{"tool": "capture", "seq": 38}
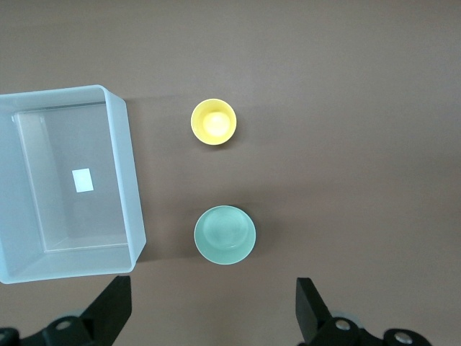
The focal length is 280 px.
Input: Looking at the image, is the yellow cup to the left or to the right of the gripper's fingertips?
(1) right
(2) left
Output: (2)
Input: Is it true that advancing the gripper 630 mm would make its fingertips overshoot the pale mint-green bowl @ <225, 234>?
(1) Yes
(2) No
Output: (1)
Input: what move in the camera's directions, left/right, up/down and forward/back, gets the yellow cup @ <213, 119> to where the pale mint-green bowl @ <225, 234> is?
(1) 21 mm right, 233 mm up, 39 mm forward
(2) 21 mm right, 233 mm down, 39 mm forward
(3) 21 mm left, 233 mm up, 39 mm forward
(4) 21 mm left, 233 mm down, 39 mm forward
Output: (2)
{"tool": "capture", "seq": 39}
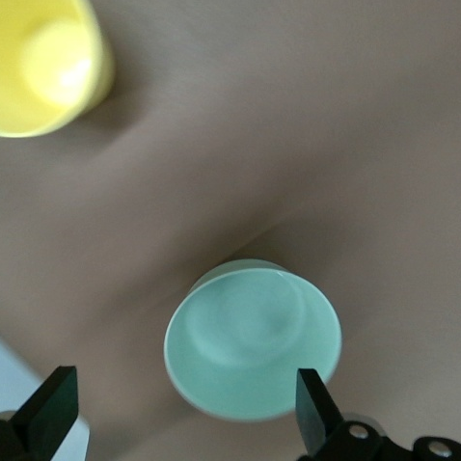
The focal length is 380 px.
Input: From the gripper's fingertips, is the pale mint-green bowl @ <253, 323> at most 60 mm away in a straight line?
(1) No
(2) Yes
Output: (1)
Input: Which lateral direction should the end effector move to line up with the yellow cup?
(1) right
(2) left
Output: (2)
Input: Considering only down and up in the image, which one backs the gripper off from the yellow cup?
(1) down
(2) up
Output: (1)
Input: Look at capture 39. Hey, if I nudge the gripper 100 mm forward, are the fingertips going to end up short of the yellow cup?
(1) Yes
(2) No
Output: (2)
